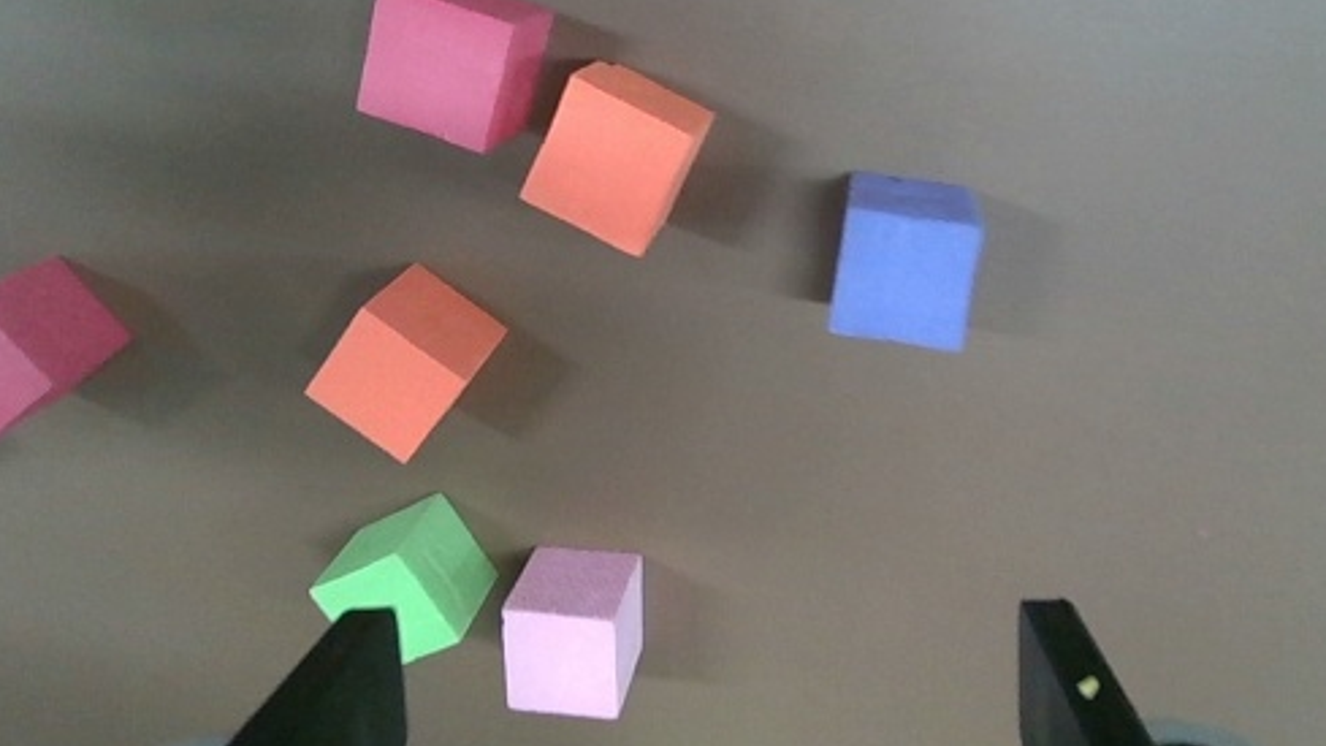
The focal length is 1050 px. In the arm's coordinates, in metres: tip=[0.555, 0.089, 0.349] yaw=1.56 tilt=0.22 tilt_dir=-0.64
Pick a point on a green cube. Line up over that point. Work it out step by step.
Green cube: pixel (416, 562)
Spot straight below the gripper: (850, 143)
Error right in the picture ≈ -0.216 m
Error up in the picture ≈ -0.210 m
Picture right, in the arm's axes = (cos(yaw), sin(yaw)) = (cos(1.56), sin(1.56)) = (0.011, 1.000)
Picture up, in the arm's axes = (-sin(yaw), cos(yaw)) = (-1.000, 0.011)
Move = error right × picture right + error up × picture up = -0.216 × (0.011, 1.000) + (-0.210) × (-1.000, 0.011) = (0.208, -0.218) m
Target = tip + move = (0.555, 0.089) + (0.208, -0.218) = (0.763, -0.129) m
Length of the move = √(0.208² + (-0.218)²) = 0.301 m
Lined up before the move (within 0.02 m)? 0.301 ≥ 0.02, so no
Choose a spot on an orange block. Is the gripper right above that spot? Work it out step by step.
Orange block: pixel (622, 147)
Spot straight below the gripper: (850, 143)
Error right in the picture ≈ -0.093 m
Error up in the picture ≈ 0.009 m
Picture right, in the arm's axes = (cos(yaw), sin(yaw)) = (cos(1.56), sin(1.56)) = (0.011, 1.000)
Picture up, in the arm's axes = (-sin(yaw), cos(yaw)) = (-1.000, 0.011)
Move = error right × picture right + error up × picture up = -0.093 × (0.011, 1.000) + 0.009 × (-1.000, 0.011) = (-0.010, -0.093) m
Target = tip + move = (0.555, 0.089) + (-0.010, -0.093) = (0.545, -0.004) m
Length of the move = √((-0.010)² + (-0.093)²) = 0.094 m
Lined up (within 0.02 m)? 0.094 ≥ 0.02, so no
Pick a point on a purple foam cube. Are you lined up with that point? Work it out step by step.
Purple foam cube: pixel (573, 609)
Spot straight below the gripper: (850, 143)
Error right in the picture ≈ -0.134 m
Error up in the picture ≈ -0.230 m
Picture right, in the arm's axes = (cos(yaw), sin(yaw)) = (cos(1.56), sin(1.56)) = (0.011, 1.000)
Picture up, in the arm's axes = (-sin(yaw), cos(yaw)) = (-1.000, 0.011)
Move = error right × picture right + error up × picture up = -0.134 × (0.011, 1.000) + (-0.230) × (-1.000, 0.011) = (0.229, -0.137) m
Target = tip + move = (0.555, 0.089) + (0.229, -0.137) = (0.784, -0.048) m
Length of the move = √(0.229² + (-0.137)²) = 0.267 m
Lined up (within 0.02 m)? 0.267 ≥ 0.02, so no
